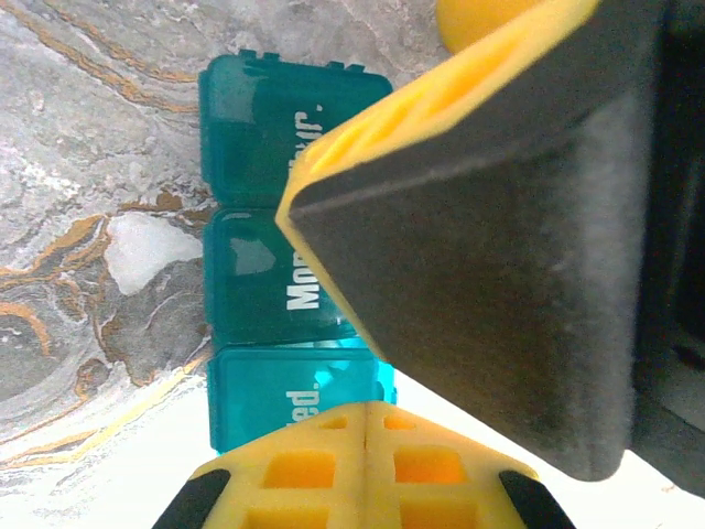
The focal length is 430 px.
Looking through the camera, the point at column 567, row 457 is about 0.057 metres away.
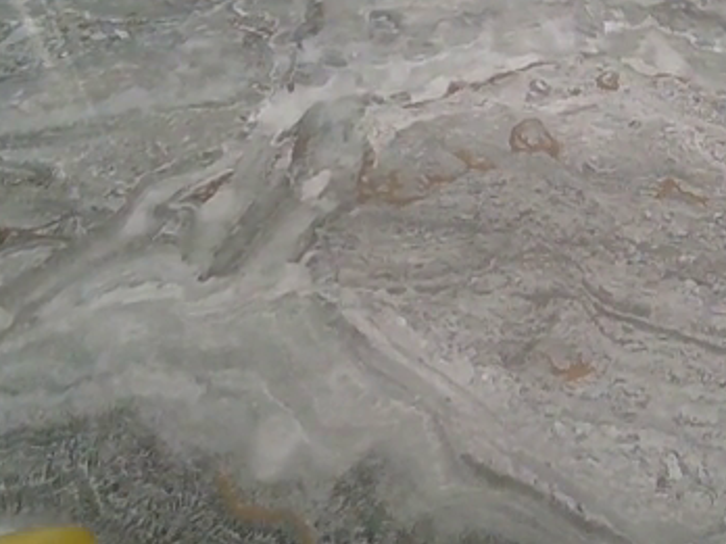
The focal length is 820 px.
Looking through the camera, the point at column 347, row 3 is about 0.275 metres away.
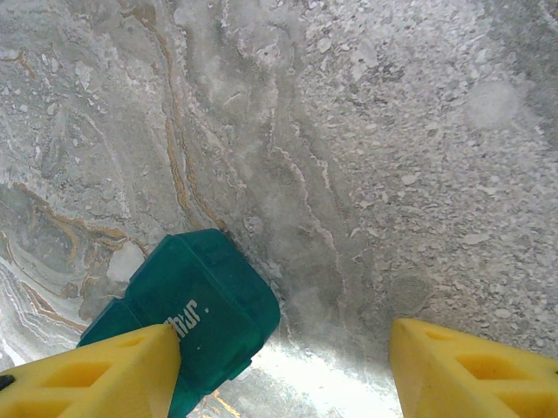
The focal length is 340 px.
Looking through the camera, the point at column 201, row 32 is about 0.111 metres away.
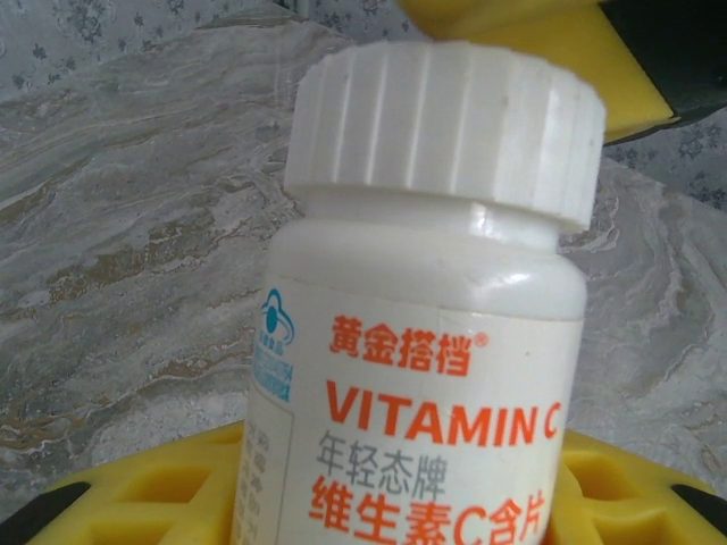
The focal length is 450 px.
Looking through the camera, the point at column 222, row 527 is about 0.063 metres away.
